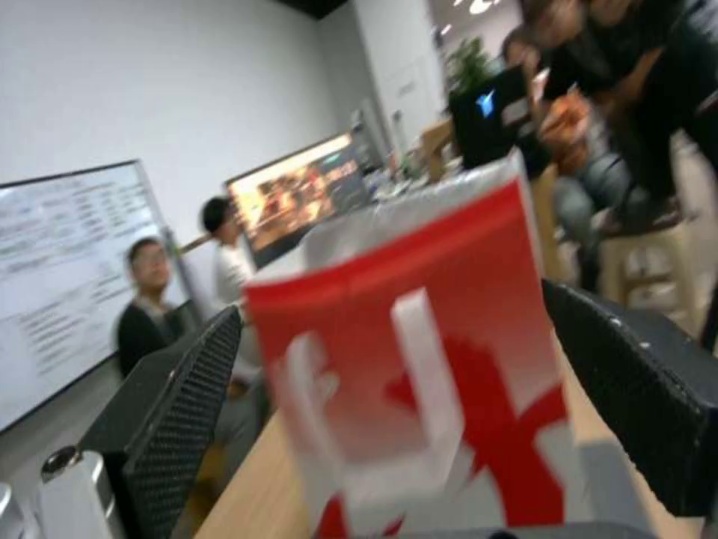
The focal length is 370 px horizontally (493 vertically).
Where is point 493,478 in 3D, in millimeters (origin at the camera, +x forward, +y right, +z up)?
(318, 119, -136)

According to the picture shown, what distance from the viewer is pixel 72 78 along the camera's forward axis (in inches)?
92.84

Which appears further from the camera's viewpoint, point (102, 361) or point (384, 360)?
point (102, 361)

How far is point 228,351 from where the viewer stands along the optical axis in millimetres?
109

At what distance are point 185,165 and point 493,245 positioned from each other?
3.31m

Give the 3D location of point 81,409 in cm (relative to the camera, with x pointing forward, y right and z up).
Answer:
(216.1, -166.5, -61.7)

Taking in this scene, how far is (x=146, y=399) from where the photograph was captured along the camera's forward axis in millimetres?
77

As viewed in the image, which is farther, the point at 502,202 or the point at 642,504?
the point at 642,504

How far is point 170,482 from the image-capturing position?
0.253ft

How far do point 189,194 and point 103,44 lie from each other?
97.2 cm

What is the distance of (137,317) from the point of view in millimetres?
1708

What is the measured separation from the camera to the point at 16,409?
5.827 ft

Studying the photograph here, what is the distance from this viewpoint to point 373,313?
298mm

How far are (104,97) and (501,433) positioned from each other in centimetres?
310.5

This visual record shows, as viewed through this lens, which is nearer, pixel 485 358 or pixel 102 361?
pixel 485 358

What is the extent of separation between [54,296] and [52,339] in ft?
0.60

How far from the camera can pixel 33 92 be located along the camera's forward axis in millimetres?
2151

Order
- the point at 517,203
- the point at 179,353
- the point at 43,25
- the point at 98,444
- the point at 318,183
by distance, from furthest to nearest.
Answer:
the point at 43,25, the point at 318,183, the point at 517,203, the point at 179,353, the point at 98,444

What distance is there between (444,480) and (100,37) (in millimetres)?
3274

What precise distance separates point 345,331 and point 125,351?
1.71 m

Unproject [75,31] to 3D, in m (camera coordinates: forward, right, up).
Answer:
(2.422, -1.909, 1.227)

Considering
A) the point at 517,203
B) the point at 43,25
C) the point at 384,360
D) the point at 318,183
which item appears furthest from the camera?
the point at 43,25

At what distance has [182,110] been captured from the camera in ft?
10.35
